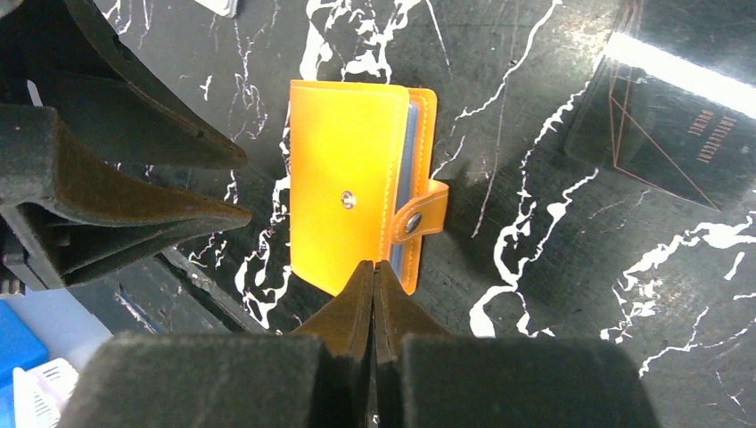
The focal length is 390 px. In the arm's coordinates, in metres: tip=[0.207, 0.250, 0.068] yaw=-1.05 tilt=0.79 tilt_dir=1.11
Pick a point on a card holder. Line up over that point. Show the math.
Card holder: pixel (365, 198)
Spot straight below the gripper: (408, 244)
Offset right in the image ≈ -0.017 m
Offset up in the image ≈ 0.020 m
Image right, in the arm's axes = (cos(yaw), sin(yaw)) = (cos(-1.05), sin(-1.05)) = (0.498, -0.867)
Image up, in the arm's axes = (-sin(yaw), cos(yaw)) = (0.867, 0.498)
Move = offset right × image right + offset up × image up = -0.017 × (0.498, -0.867) + 0.020 × (0.867, 0.498) = (0.009, 0.025) m
New position = tip + move = (0.207, 0.250) + (0.009, 0.025) = (0.216, 0.275) m
Distance to move = √(0.009² + 0.025²) = 0.027 m
Lined up before the move (within 0.02 m)? 0.027 ≥ 0.02, so no
